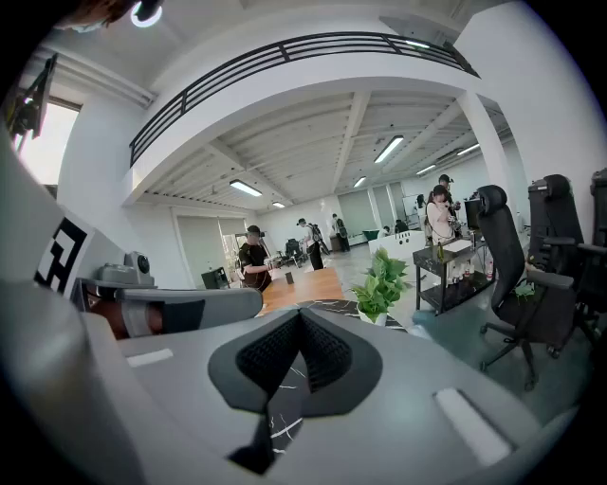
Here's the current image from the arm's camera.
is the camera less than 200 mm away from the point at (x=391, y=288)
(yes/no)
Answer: No.
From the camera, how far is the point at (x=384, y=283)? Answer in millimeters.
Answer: Roughly 430 mm.
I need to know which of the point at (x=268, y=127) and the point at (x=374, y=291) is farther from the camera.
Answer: The point at (x=268, y=127).
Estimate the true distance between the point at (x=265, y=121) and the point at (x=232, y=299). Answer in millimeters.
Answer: Roughly 2184 mm.
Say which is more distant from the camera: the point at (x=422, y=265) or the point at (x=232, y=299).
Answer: The point at (x=422, y=265).
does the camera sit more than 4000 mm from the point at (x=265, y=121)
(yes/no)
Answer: No.
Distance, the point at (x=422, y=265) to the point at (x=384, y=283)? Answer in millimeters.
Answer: Roughly 1340 mm.
